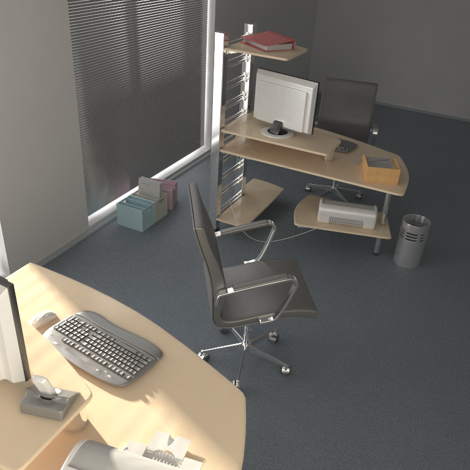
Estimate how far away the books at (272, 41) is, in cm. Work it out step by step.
Endpoints: (244, 41), (295, 41)
Real size ~ 36.5 cm
Size in pixels = 295 - 244 = 51 px
Focal length ~ 540 px
Distance = focal length * real size / size in pixels = 540 * 36.5 / 51 = 386.5 cm
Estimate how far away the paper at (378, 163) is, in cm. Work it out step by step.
Endpoints: (366, 161), (394, 164)
Real size ~ 19.5 cm
Size in pixels = sqrt((394 - 366)**2 + (164 - 161)**2) = 28 px
Distance = focal length * real size / size in pixels = 540 * 19.5 / 28 = 376.1 cm
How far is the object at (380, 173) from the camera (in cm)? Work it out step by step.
Endpoints: (361, 169), (399, 176)
Real size ~ 27.6 cm
Size in pixels = sqrt((399 - 361)**2 + (176 - 169)**2) = 39 px
Distance = focal length * real size / size in pixels = 540 * 27.6 / 39 = 382.2 cm
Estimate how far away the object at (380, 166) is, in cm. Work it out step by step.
Endpoints: (361, 164), (399, 167)
Real size ~ 27.5 cm
Size in pixels = sqrt((399 - 361)**2 + (167 - 164)**2) = 38 px
Distance = focal length * real size / size in pixels = 540 * 27.5 / 38 = 390.8 cm
